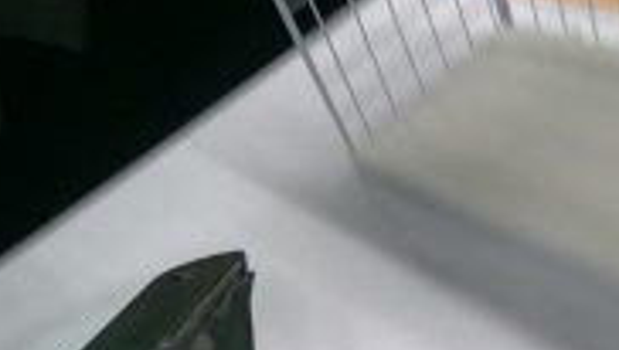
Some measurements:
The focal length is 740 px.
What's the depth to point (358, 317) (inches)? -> 14.9 in
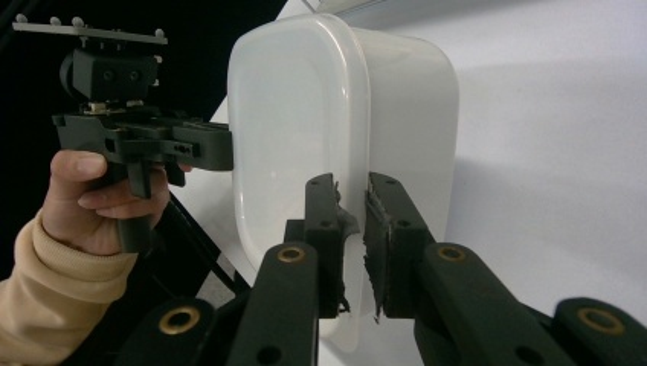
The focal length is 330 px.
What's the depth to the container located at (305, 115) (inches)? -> 5.2 in
